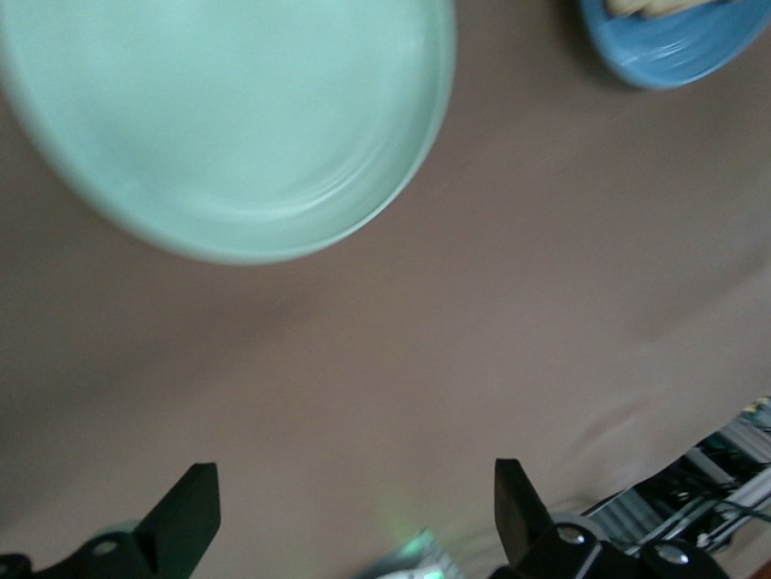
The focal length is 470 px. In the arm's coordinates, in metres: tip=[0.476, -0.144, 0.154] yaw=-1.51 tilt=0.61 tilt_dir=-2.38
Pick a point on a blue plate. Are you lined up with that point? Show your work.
Blue plate: pixel (670, 51)
Where the gripper would land if it went straight down: (260, 270)
Gap right in the picture ≈ 0.295 m
Gap up in the picture ≈ 0.112 m
Picture right, in the arm's axes = (cos(yaw), sin(yaw)) = (cos(-1.51), sin(-1.51)) = (0.061, -0.998)
Picture up, in the arm's axes = (-sin(yaw), cos(yaw)) = (0.998, 0.061)
Move = gap right × picture right + gap up × picture up = 0.295 × (0.061, -0.998) + 0.112 × (0.998, 0.061) = (0.130, -0.288) m
Goal = tip + move = (0.476, -0.144) + (0.130, -0.288) = (0.606, -0.432) m
Distance to move = √(0.130² + (-0.288)²) = 0.316 m
Lined up (within 0.02 m)? 0.316 ≥ 0.02, so no
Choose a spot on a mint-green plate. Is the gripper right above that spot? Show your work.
Mint-green plate: pixel (242, 132)
Where the gripper would land if it went straight down: (260, 270)
Gap right in the picture ≈ 0.003 m
Gap up in the picture ≈ 0.085 m
Picture right, in the arm's axes = (cos(yaw), sin(yaw)) = (cos(-1.51), sin(-1.51)) = (0.061, -0.998)
Picture up, in the arm's axes = (-sin(yaw), cos(yaw)) = (0.998, 0.061)
Move = gap right × picture right + gap up × picture up = 0.003 × (0.061, -0.998) + 0.085 × (0.998, 0.061) = (0.085, 0.002) m
Goal = tip + move = (0.476, -0.144) + (0.085, 0.002) = (0.561, -0.142) m
Distance to move = √(0.085² + 0.002²) = 0.085 m
Lined up (within 0.02 m)? 0.085 ≥ 0.02, so no
